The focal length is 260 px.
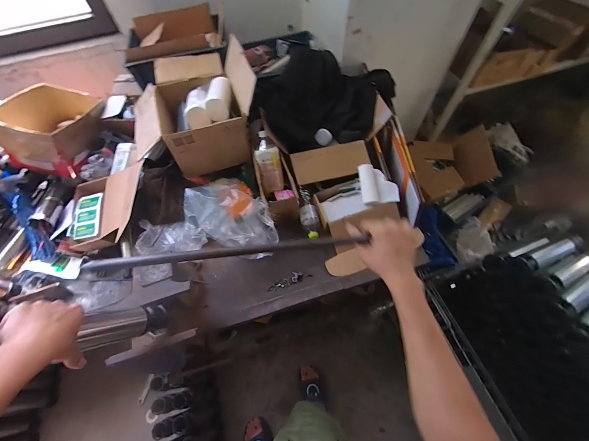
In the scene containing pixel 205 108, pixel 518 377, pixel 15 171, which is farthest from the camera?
pixel 15 171

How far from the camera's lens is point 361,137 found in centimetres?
95.4

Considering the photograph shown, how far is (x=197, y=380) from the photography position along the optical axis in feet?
4.195

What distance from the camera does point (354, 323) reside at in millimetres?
1452

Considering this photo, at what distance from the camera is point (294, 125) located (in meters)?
0.987

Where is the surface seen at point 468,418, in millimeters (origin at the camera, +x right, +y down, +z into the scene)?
(225, 256, 329)

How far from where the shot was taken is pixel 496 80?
1548 mm

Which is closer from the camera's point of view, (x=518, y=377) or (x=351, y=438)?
(x=518, y=377)

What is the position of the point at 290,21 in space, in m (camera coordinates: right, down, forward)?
(-0.020, -1.125, 1.440)

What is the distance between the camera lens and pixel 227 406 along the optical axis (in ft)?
4.161

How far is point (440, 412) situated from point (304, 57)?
1108mm

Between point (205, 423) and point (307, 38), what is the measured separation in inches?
77.99

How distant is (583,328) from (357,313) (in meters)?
0.886

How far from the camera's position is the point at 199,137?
2.778 ft

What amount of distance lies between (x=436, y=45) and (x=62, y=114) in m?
1.879

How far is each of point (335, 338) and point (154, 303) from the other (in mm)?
1121

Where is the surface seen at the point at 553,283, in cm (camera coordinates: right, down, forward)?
(78.7, 19.1, 77.4)

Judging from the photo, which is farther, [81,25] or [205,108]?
[81,25]

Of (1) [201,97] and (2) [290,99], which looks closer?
(1) [201,97]

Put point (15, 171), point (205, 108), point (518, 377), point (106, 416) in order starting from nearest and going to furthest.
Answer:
point (205, 108), point (518, 377), point (15, 171), point (106, 416)

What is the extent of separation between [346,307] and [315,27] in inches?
60.78

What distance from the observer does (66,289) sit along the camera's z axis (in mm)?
954

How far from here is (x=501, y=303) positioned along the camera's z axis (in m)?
0.881
